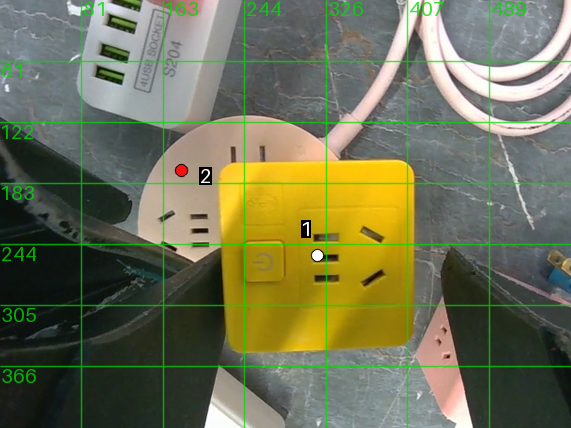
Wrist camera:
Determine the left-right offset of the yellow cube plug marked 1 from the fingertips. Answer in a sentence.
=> The arm's lateral step to align the jaws with the yellow cube plug marked 1 is 0.6 cm left.
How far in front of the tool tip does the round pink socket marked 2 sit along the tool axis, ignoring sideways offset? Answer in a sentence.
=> Along the tool axis, the round pink socket marked 2 sits beyond the tool tip by 4.3 cm.
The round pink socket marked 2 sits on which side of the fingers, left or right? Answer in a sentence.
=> From the hand's current position, the round pink socket marked 2 is to the left.
